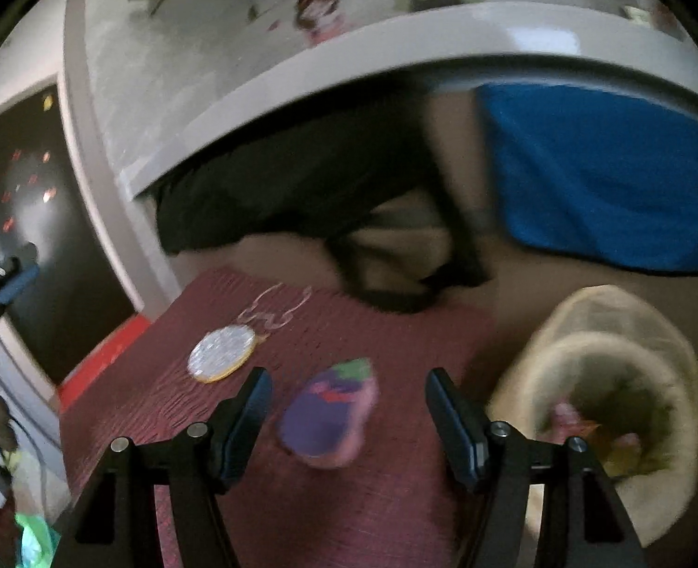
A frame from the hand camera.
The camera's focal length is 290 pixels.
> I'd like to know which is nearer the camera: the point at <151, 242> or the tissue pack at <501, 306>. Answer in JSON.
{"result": null}
> Find a dark red textured mat. Give the pixel, then the depth in inches. Answer in JSON.
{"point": [349, 508], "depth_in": 6.7}
